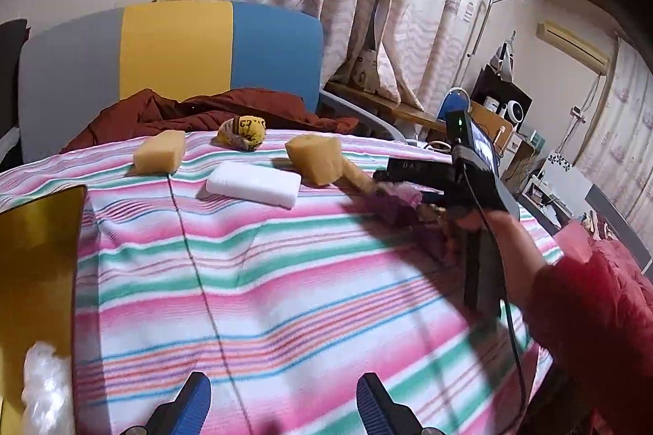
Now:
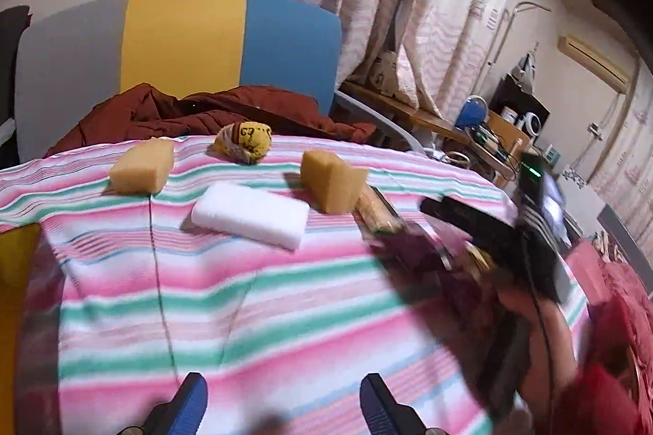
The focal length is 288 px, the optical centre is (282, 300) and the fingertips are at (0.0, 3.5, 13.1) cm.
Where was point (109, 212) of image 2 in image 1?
[134, 187]
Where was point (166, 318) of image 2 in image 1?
[192, 253]
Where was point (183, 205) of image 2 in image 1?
[196, 181]
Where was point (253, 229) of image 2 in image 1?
[258, 192]
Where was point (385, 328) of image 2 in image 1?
[370, 260]
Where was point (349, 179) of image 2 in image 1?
[333, 156]
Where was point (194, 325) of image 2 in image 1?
[214, 260]
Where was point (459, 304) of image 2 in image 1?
[433, 247]
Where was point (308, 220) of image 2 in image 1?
[300, 188]
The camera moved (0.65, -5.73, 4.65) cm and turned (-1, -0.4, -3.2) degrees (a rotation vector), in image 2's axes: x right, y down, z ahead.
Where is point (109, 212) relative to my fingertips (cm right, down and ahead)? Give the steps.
Match in image 1: (134, 187)
Lens distortion: too large to triangulate
Depth by eye ≈ 22.7 cm
Right of the camera ≈ -16.3 cm
Down from the camera ≈ -8.3 cm
Offset = (right, down, depth) − fingertips = (-16.3, -8.3, 22.7) − (0.0, 3.5, 13.1) = (-16.3, -11.8, 9.6) cm
Would closing now pinch that exact spot? no
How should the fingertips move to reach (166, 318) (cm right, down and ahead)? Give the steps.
Match in image 1: (192, 253)
Lens distortion: small
Without the rotation = (192, 253) rotated by (1, 0.4, 3.2) degrees = (197, 243)
Parallax in y = 243 − 318 = -75 px
Pixels from centre = 243 − 300 = -57 px
Depth = (focal length × move down − pixels from centre × move ahead) / parallax = (288 × (-5.73) − (-57) × 4.65) / (-75) = (-1650.24 − (-265.05)) / (-75) = -1385.19 / (-75) = 18.5 cm
Right of the camera ≈ -7.9 cm
Down from the camera ≈ 1.3 cm
Offset = (right, down, depth) − fingertips = (-7.9, 1.3, 18.5) − (0.0, 3.5, 13.1) = (-7.9, -2.2, 5.4) cm
Would closing now pinch that exact spot? no
